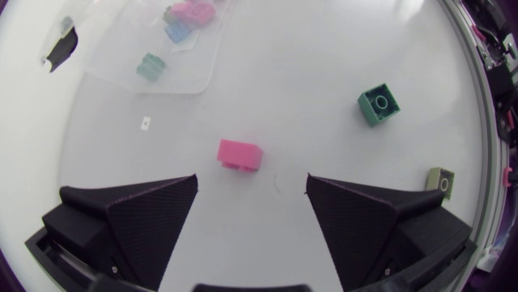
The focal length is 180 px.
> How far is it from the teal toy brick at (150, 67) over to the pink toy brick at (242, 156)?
The actual distance between the teal toy brick at (150, 67) and the pink toy brick at (242, 156) is close to 20.4 centimeters.
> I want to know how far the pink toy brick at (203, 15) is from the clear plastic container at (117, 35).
The 3D distance between the pink toy brick at (203, 15) and the clear plastic container at (117, 35) comes to 13.7 centimeters.
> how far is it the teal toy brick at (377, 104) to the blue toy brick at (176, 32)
In the real scene, the teal toy brick at (377, 104) and the blue toy brick at (176, 32) are separated by 28.8 centimeters, point to point.
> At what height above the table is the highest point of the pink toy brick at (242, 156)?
The top of the pink toy brick at (242, 156) is 3.1 centimeters above the table.
